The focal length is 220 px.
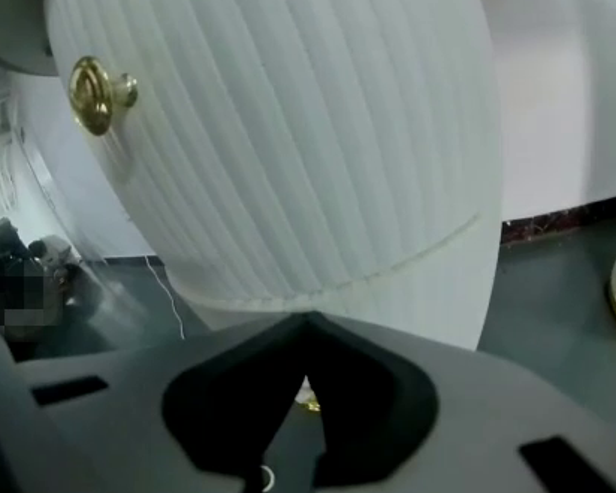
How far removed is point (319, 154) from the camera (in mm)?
72

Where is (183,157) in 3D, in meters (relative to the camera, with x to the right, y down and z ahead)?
(-0.047, -0.032, 0.073)

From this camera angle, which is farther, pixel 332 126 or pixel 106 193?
pixel 106 193

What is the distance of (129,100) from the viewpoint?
6.9 centimetres

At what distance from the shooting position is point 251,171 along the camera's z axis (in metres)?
0.07

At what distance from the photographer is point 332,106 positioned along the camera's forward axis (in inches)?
2.47

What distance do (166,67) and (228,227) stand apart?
6.6cm

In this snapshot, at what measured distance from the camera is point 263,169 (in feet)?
0.24

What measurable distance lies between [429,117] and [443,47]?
29mm

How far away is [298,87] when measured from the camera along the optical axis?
5.8 centimetres

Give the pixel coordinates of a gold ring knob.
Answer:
(100, 96)

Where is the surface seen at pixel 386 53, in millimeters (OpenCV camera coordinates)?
(27, -62, 55)

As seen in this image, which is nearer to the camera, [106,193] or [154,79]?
[154,79]

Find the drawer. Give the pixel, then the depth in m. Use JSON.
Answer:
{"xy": [269, 78], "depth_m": 0.056}

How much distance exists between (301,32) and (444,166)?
0.254 feet

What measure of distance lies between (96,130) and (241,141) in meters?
0.07

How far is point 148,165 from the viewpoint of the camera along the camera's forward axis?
0.08 meters

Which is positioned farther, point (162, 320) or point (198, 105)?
point (162, 320)

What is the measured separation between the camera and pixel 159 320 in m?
0.97
